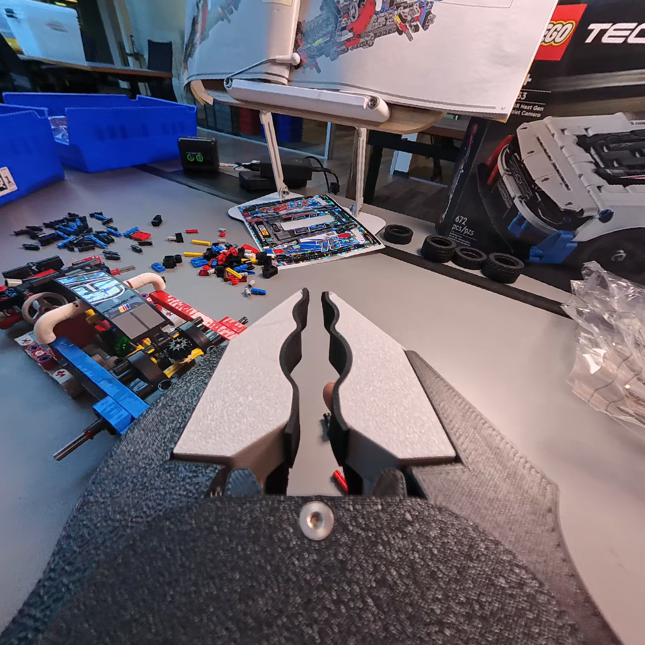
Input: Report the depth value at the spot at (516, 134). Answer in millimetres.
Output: 335 mm
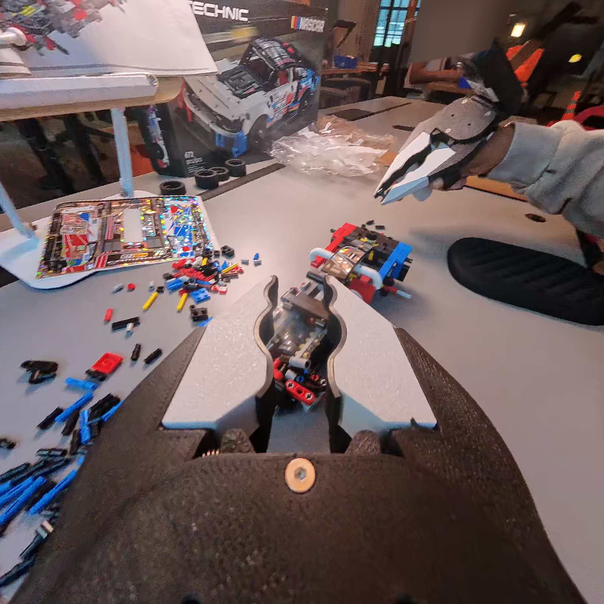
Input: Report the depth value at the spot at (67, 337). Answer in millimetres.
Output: 235 mm
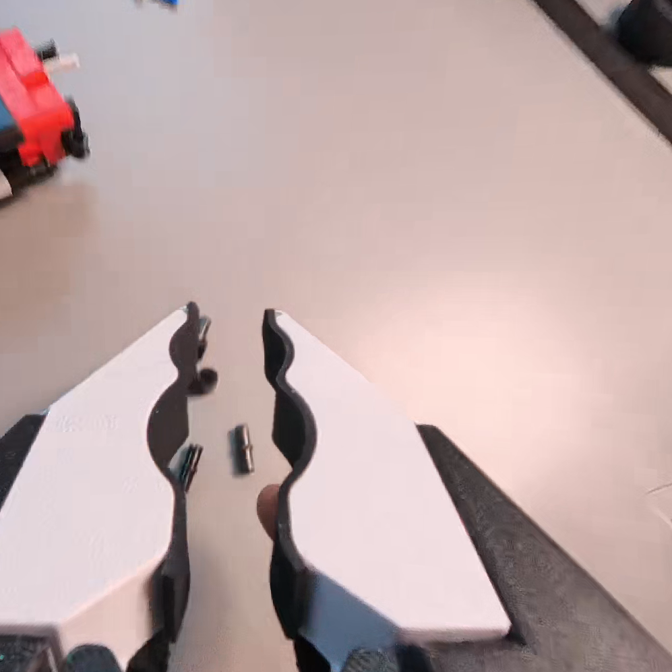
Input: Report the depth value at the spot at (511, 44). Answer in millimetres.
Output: 307 mm
